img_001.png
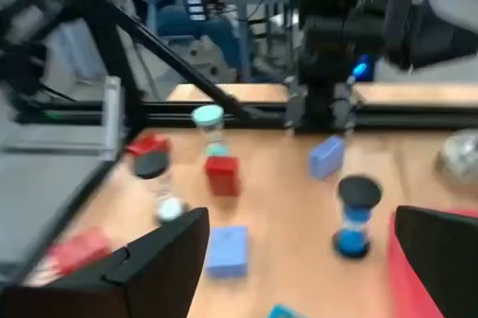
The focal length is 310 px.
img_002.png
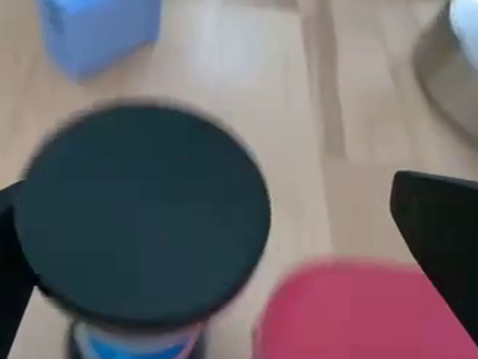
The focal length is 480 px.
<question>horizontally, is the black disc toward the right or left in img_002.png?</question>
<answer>Left.</answer>
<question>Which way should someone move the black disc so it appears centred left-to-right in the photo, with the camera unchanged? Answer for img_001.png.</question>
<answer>Left.</answer>
